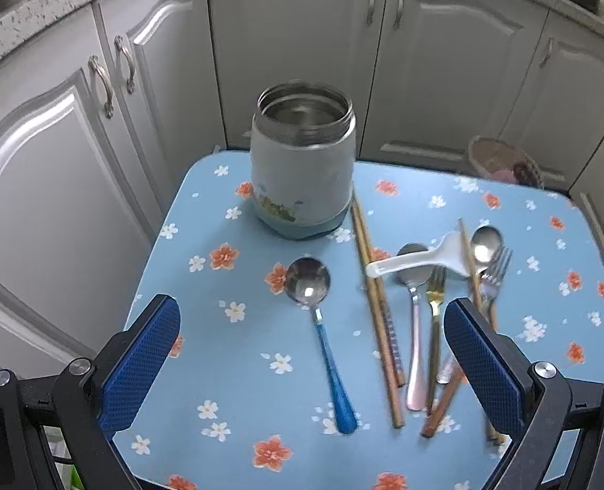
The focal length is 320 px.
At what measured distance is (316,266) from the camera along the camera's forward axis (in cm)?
29.0

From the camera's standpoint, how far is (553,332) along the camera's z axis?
0.881 ft

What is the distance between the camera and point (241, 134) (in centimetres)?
102.9

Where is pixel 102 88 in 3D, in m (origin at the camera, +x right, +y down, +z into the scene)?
(-0.303, -0.226, 0.378)

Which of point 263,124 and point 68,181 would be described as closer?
point 263,124

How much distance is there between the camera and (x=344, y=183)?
296 millimetres

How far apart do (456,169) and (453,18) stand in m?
0.539

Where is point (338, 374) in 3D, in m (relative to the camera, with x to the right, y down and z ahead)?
(0.030, 0.110, 0.258)

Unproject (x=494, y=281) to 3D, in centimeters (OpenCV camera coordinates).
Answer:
(20.0, 4.2, 29.5)

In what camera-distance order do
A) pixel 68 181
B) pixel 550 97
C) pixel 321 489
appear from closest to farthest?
pixel 321 489 → pixel 68 181 → pixel 550 97

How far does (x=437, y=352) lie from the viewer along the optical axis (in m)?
0.264

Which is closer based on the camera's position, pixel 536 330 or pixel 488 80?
pixel 536 330

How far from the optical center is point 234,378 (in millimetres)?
254

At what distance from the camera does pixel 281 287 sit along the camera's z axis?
304 millimetres

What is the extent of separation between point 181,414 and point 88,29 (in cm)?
47.9

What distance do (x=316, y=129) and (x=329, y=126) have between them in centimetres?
1.1

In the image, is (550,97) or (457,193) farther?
(550,97)

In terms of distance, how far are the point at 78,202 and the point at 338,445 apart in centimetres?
44.0

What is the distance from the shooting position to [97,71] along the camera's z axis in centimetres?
34.6

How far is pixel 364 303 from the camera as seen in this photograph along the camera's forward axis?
29.6 centimetres

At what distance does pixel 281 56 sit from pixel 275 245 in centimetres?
67.8

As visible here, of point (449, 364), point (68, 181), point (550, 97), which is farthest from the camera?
point (550, 97)

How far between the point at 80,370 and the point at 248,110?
992mm
